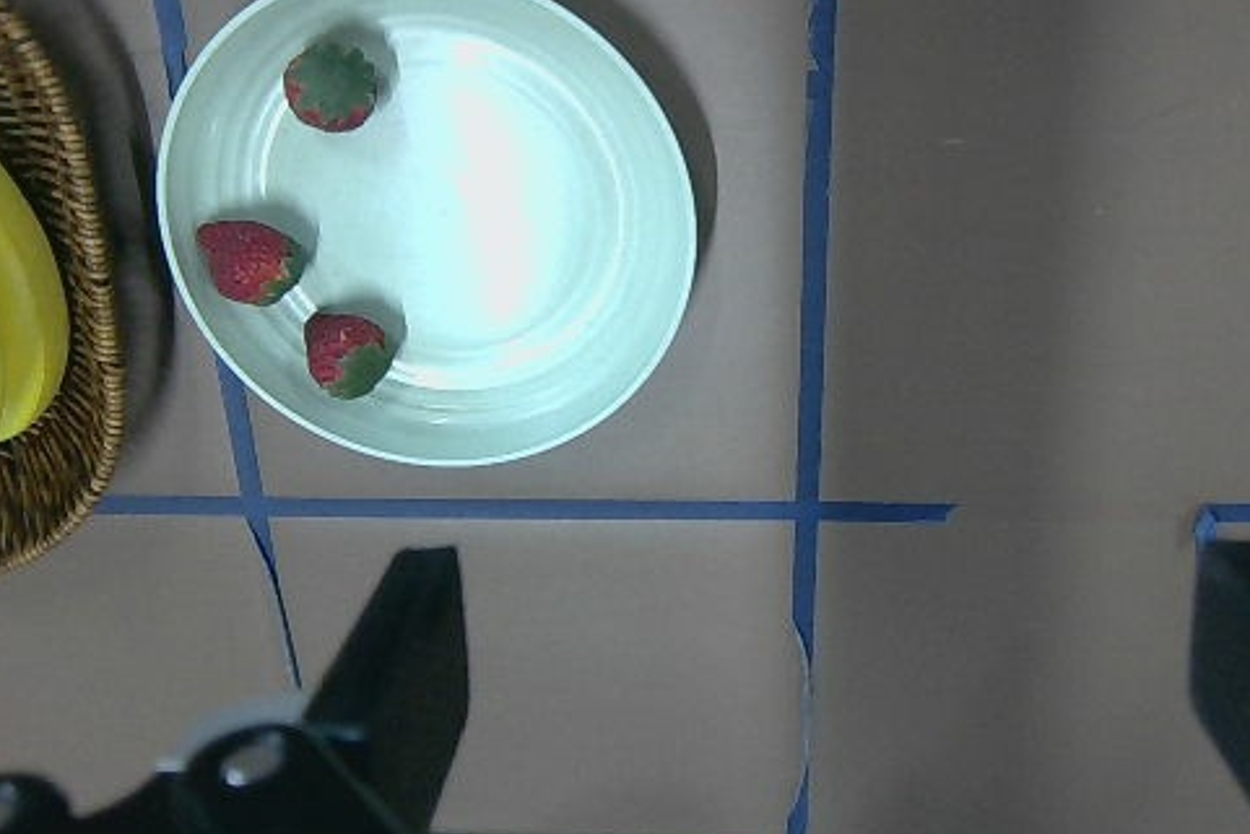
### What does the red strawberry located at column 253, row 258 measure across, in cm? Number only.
3.4

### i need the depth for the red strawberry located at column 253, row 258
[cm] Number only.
44.6

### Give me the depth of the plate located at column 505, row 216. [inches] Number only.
18.2

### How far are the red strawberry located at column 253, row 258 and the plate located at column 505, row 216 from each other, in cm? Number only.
9.2

